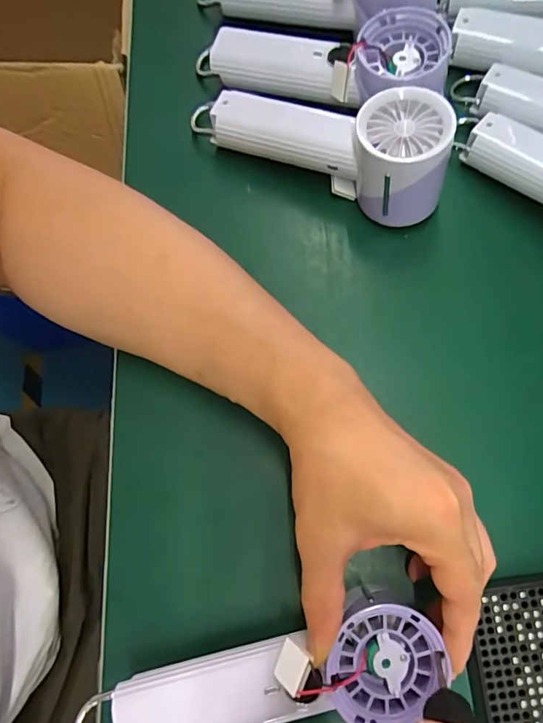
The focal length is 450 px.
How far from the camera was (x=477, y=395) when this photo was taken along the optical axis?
1.108 ft

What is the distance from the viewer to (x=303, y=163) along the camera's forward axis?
342 millimetres

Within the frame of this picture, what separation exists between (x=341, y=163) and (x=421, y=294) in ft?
0.358

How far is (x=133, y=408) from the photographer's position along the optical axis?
12.32 inches

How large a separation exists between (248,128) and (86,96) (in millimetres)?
174

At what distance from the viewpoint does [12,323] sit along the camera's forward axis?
110.9 centimetres

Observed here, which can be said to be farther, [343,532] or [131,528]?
[131,528]

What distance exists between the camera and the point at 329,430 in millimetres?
217

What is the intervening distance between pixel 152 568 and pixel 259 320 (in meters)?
0.174

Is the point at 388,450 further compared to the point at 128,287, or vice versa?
the point at 128,287

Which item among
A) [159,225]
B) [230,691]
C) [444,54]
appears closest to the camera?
[230,691]

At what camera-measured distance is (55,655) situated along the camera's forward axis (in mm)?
401

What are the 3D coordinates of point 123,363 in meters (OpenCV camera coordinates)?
(-0.097, 0.004, 0.319)

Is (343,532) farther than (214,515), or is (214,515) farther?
(214,515)

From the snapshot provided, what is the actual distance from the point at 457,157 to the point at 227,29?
0.656ft

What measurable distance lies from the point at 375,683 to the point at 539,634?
0.361 ft

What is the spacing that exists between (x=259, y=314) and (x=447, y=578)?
16.3 cm

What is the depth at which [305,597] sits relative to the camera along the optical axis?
8.48 inches

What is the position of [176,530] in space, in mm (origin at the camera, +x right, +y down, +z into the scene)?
(-61, 112, 293)

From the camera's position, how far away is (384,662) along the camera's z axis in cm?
21.4

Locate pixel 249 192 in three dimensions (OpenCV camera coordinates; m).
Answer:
(-0.014, -0.128, 0.370)

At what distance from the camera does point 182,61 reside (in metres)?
0.405

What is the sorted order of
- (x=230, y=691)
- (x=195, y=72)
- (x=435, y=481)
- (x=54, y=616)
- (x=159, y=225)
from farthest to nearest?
1. (x=195, y=72)
2. (x=54, y=616)
3. (x=159, y=225)
4. (x=230, y=691)
5. (x=435, y=481)
